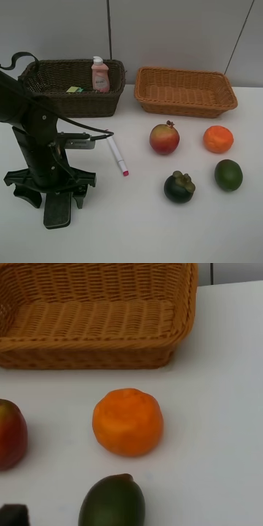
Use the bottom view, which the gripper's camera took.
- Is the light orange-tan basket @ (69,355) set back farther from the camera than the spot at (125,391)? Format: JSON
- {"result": true}
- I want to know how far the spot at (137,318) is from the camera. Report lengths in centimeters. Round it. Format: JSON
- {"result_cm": 64}
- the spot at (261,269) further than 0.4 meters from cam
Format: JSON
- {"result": true}
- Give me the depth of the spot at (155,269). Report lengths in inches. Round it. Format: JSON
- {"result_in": 25}
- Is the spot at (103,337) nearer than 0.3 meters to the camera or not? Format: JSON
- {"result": false}
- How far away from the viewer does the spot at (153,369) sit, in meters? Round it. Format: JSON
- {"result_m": 0.56}
